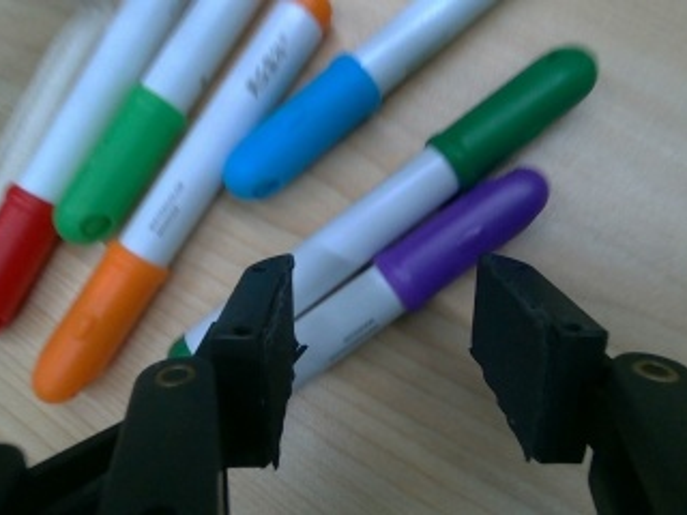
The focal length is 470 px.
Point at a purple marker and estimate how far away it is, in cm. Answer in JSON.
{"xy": [488, 215], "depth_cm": 11.6}
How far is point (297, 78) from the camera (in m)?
0.137
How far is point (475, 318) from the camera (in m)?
0.099
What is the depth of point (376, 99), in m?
0.124
